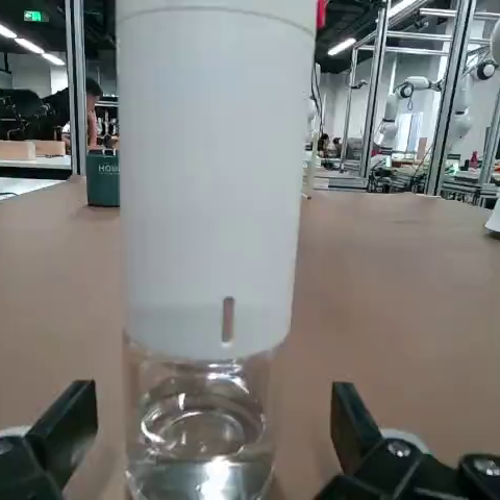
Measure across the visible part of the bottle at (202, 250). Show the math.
Physical span ~ 5.7 cm
Endpoints: (123, 250), (295, 250)
Span in pixels = 295 - 123 = 172 px
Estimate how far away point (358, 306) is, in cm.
37.3
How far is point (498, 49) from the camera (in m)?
0.68
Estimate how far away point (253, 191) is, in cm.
11.9
